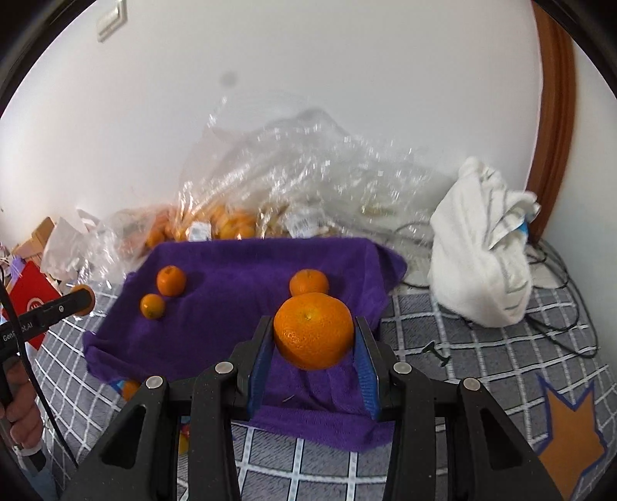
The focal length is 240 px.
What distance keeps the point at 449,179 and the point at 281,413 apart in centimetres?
39.9

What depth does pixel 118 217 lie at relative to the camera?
345 mm

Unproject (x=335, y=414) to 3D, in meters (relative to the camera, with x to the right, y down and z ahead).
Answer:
(0.015, 0.103, 0.138)

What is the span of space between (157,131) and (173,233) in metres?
0.208

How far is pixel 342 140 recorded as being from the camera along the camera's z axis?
327mm

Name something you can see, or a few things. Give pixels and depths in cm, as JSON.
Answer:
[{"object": "purple towel", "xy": [239, 270], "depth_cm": 30.7}, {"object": "white crumpled cloth", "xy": [482, 251], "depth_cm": 18.9}, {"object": "large mandarin", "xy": [313, 330], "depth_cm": 10.1}]

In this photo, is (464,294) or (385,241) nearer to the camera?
(464,294)

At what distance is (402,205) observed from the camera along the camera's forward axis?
13.16 inches

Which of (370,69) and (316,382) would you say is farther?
(370,69)

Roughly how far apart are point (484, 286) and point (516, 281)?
0.062 m

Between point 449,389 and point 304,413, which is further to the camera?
point 304,413

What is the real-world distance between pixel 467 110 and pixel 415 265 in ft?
0.929

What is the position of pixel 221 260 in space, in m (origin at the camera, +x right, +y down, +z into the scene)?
(-0.126, -0.003, 0.311)

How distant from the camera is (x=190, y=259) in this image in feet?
1.037

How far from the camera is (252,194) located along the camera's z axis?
36.9cm

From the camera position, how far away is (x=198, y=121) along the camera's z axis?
12.77 inches

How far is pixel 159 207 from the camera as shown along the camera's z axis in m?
0.411

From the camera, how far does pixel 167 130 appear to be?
1.088 ft
